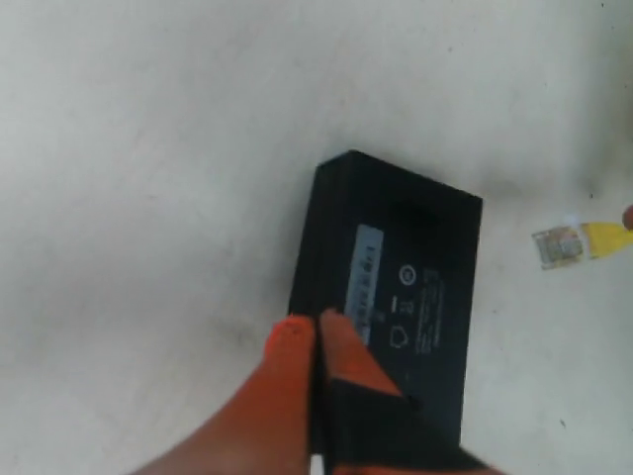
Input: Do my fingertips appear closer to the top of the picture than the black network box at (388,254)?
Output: No
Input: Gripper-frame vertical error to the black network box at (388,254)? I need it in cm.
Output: 1.5 cm up
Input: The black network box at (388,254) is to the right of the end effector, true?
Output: Yes
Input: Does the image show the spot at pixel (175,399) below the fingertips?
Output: Yes
